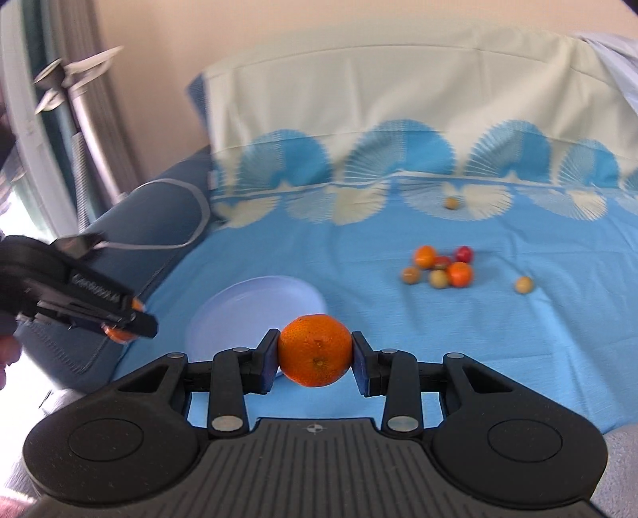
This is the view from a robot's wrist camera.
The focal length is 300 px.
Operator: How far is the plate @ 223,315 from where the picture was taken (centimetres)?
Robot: 43.1 cm.
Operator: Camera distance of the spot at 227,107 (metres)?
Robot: 0.658 m.
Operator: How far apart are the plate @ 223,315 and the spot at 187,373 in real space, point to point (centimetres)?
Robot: 36.2 cm.
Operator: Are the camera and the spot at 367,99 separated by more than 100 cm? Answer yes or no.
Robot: No.
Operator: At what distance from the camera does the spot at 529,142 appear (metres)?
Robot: 0.512 m.
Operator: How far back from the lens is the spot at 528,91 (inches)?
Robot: 18.7 in.
